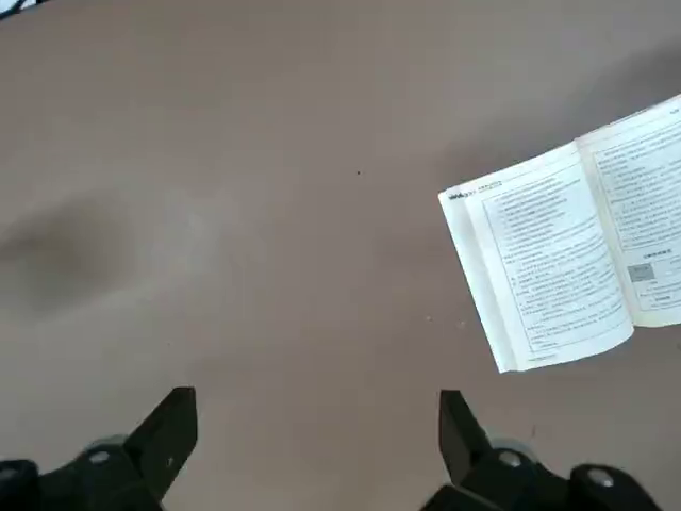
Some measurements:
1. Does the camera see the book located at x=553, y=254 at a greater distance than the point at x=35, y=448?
No.
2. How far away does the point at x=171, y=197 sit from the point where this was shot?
48.6 cm.
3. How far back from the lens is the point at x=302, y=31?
45.6 cm.
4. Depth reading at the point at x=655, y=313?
47.6 cm.
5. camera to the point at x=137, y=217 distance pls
49.0 cm.
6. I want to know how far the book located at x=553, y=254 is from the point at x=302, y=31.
37.3 cm.
